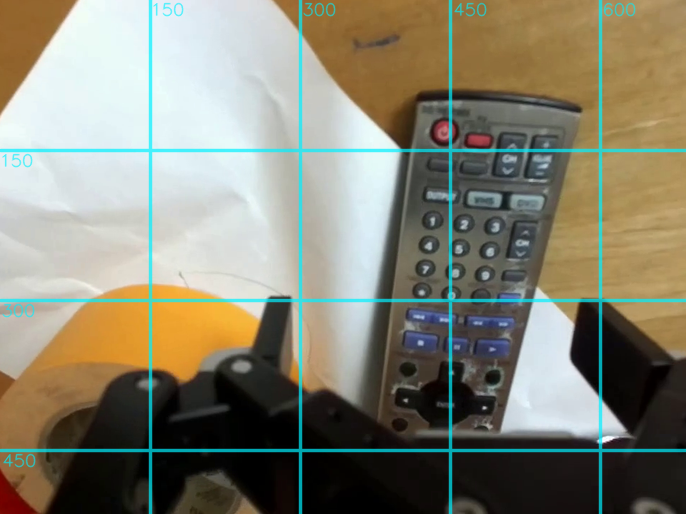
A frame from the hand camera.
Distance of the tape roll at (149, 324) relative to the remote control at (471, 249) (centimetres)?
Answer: 12.1cm
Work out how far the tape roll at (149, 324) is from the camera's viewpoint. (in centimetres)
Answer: 19.5cm
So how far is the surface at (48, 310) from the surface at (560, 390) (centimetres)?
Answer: 22.3cm
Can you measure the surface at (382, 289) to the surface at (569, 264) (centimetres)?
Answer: 7.2cm
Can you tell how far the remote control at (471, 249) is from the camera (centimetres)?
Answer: 18.3cm
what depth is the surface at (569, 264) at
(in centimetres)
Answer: 20.3cm
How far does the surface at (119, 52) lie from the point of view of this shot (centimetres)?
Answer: 17.0cm
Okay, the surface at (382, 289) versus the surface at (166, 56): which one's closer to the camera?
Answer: The surface at (166, 56)
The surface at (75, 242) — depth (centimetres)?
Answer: 20.4cm
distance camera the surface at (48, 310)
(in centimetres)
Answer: 22.3cm
